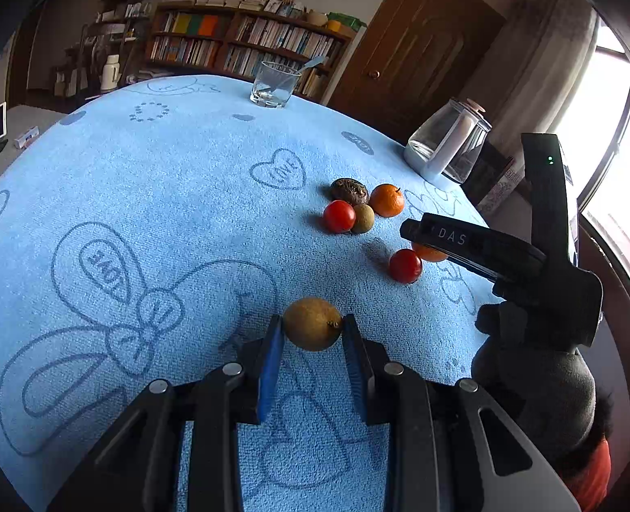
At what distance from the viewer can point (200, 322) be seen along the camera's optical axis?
117 millimetres

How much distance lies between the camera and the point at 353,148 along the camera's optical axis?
37.9 cm

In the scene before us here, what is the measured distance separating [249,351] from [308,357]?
0.055 m

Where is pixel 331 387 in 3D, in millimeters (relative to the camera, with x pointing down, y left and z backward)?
(72, -9, -123)

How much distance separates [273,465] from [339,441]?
36 millimetres

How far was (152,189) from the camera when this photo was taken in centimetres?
15.6

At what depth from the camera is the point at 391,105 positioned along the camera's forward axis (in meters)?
1.567

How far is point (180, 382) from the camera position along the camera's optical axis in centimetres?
9.2

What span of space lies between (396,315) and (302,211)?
0.117 meters

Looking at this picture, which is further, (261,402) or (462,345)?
(462,345)

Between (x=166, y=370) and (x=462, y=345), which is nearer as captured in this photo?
(x=166, y=370)

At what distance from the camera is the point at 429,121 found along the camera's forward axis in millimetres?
438

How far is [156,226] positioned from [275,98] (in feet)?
1.141

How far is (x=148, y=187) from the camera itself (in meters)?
0.154

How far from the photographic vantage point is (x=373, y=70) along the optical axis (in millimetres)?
1415

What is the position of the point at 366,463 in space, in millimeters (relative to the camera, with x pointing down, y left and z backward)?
(110, -28, -96)

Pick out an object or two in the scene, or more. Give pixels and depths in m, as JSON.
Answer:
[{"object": "small brown fruit", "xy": [313, 324], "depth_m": 0.108}]

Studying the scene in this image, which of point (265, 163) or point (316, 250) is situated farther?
point (265, 163)
